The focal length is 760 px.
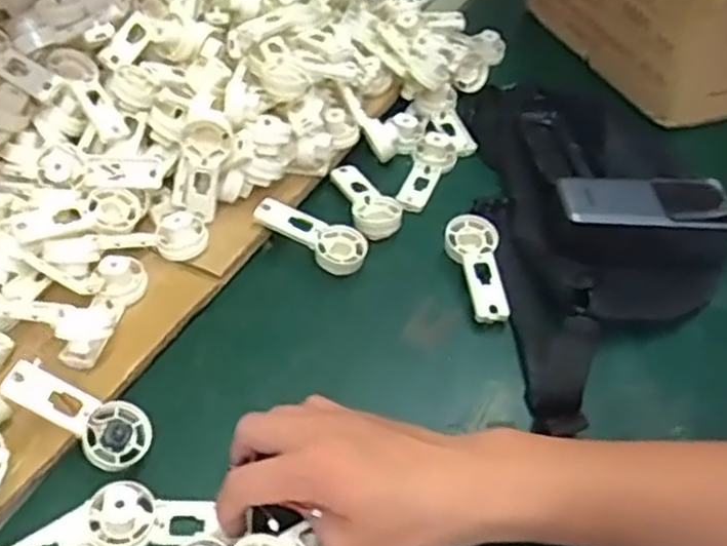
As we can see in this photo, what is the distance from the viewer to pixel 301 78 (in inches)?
24.46

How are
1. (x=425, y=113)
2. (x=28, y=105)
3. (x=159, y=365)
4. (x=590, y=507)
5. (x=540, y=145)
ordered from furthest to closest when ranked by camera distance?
(x=425, y=113)
(x=540, y=145)
(x=28, y=105)
(x=159, y=365)
(x=590, y=507)

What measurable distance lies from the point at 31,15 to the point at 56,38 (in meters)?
0.03

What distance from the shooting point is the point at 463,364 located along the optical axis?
549mm

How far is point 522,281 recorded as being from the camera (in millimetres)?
589

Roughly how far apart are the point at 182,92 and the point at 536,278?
320mm

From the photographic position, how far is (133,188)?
1.905ft

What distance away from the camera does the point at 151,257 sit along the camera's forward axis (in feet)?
1.86

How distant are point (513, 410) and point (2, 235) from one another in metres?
0.38

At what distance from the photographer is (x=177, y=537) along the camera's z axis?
441 mm

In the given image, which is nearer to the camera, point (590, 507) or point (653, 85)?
point (590, 507)

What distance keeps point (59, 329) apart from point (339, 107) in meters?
0.33

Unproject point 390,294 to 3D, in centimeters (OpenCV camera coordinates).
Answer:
(2.0, 1.6, 59.0)

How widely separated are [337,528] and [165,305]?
22.6cm

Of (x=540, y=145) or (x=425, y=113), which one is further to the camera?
(x=425, y=113)

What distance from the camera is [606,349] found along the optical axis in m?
0.56

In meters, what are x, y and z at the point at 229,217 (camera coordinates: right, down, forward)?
(-0.110, -0.046, 0.611)

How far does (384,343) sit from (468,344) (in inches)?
2.41

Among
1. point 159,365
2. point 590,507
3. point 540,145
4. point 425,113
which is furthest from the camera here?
point 425,113

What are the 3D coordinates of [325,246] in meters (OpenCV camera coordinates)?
(-0.030, -0.021, 0.597)

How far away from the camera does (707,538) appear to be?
400 millimetres

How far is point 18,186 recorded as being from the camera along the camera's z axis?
1.891 feet

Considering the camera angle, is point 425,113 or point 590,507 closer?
point 590,507
